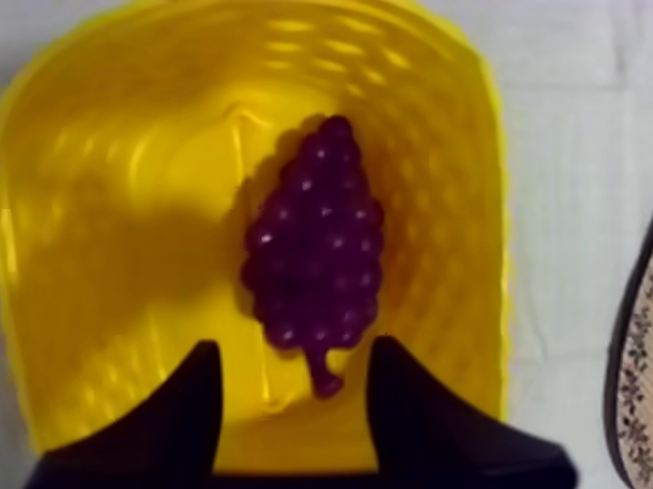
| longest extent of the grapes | 4.8 in |
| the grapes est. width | 2.7 in |
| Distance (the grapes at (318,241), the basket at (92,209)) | 4.6 in |
